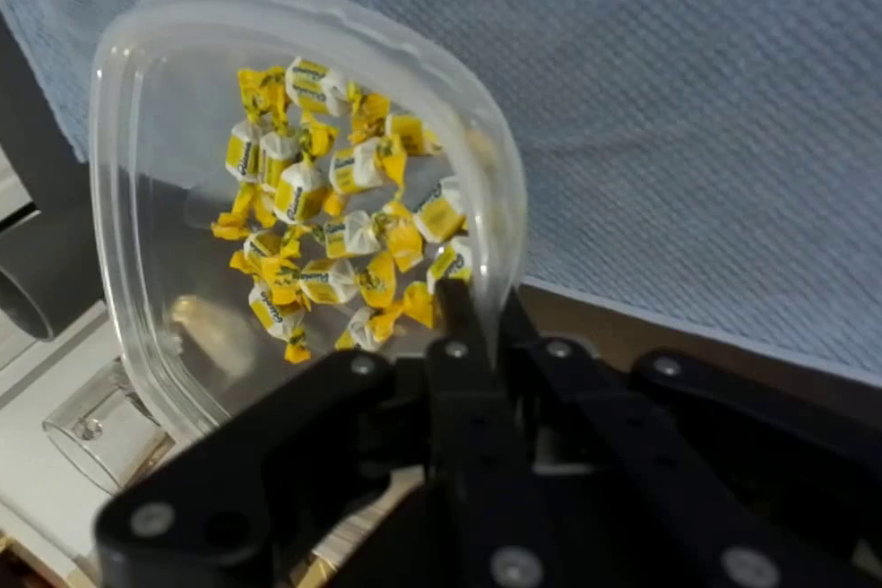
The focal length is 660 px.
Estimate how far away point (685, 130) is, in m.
0.24
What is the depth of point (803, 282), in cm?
25.6
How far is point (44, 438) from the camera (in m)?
1.99
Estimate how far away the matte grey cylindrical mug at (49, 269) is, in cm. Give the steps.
Real size ≈ 8.5 cm
Edges: (21, 222), (77, 316)
Size in the image = √((77 − 21)² + (316 − 222)²) = 109 px
Distance from the camera = focal length × real size ÷ size in the image = 660 × 8.5 ÷ 109 = 51.5 cm
